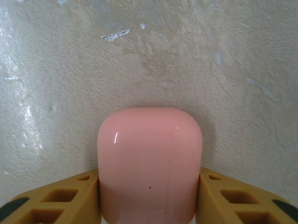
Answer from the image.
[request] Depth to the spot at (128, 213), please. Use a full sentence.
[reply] The range from the camera to the spot at (128, 213) is 7.6 cm.
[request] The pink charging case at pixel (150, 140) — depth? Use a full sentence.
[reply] The distance from the camera to the pink charging case at pixel (150, 140) is 7.0 cm.
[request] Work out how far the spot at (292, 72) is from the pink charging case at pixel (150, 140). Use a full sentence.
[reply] The spot at (292, 72) and the pink charging case at pixel (150, 140) sit about 7.6 cm from each other.
